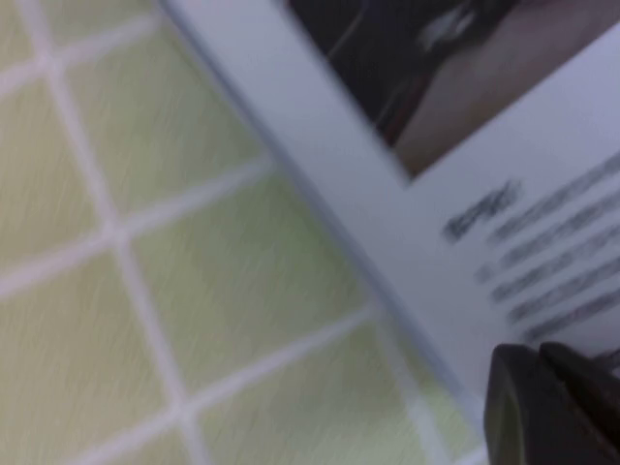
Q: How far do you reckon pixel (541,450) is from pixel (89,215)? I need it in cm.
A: Approximately 12.6 cm
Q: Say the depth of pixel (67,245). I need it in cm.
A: Approximately 15.7 cm
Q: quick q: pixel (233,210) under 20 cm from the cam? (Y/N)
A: Y
